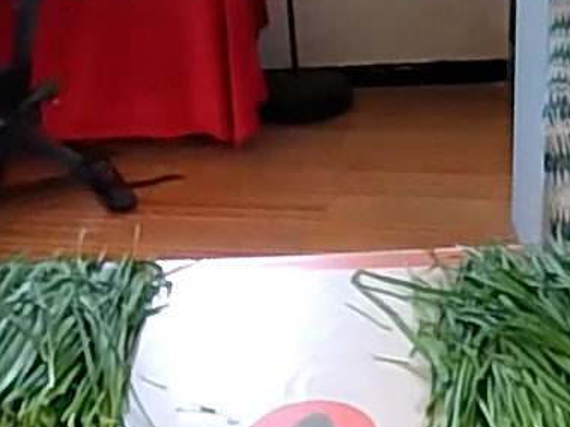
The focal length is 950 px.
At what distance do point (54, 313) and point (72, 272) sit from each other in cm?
12.4

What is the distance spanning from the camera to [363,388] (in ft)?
2.371

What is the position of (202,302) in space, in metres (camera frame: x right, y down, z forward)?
(-0.075, 0.084, 0.890)

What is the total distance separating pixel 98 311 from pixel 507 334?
1.117 feet

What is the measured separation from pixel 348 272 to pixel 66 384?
30.2 cm

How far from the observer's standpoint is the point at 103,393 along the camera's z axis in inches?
28.29

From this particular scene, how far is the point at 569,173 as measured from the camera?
1540 millimetres

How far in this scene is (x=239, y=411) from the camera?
0.715 meters

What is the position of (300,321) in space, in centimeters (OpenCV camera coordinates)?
(1.4, 9.6, 84.4)

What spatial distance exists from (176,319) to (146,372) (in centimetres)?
9.3

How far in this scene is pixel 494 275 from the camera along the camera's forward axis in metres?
0.850

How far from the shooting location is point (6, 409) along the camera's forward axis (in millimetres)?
673

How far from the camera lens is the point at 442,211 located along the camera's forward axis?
2.738m

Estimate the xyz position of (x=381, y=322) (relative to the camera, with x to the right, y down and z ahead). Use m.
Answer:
(0.084, 0.095, 0.814)

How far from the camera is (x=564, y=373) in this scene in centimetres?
67.7

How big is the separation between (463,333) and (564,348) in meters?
0.088

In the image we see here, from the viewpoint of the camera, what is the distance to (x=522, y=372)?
2.262 ft

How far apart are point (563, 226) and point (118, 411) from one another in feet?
3.392
